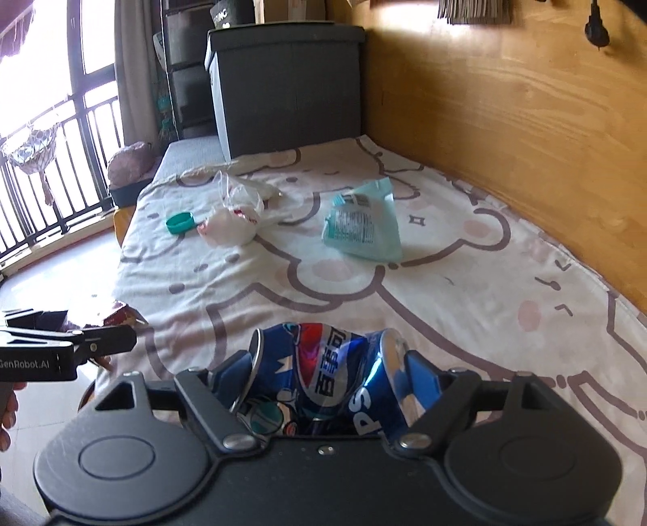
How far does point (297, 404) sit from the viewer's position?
11.1 centimetres

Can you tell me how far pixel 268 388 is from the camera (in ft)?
0.37

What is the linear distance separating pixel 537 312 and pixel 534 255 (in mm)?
111

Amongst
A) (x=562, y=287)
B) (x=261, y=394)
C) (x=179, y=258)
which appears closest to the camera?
(x=261, y=394)

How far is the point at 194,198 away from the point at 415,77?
0.51 m

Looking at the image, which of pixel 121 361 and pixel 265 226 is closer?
pixel 121 361

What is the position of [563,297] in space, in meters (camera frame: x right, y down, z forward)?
(0.277, 0.019, 0.279)

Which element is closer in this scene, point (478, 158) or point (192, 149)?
point (478, 158)

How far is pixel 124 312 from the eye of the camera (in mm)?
178

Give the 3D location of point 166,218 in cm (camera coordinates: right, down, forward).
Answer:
(-29.9, -11.4, 48.2)

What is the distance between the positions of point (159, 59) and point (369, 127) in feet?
4.92

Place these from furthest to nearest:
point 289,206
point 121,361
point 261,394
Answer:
point 289,206 → point 121,361 → point 261,394

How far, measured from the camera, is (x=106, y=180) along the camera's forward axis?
63.98 inches

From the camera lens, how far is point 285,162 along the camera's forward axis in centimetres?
66.0

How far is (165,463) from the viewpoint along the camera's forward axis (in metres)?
0.04

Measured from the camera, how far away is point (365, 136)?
729 mm

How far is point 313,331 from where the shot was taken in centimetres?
12.8

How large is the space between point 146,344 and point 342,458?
282mm

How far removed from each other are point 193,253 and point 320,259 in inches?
7.09

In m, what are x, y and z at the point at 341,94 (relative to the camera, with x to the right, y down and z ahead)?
(0.026, -0.464, 0.647)

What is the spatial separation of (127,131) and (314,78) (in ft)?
5.08

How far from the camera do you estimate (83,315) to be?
1079 millimetres

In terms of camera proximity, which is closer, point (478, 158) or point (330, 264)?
point (330, 264)
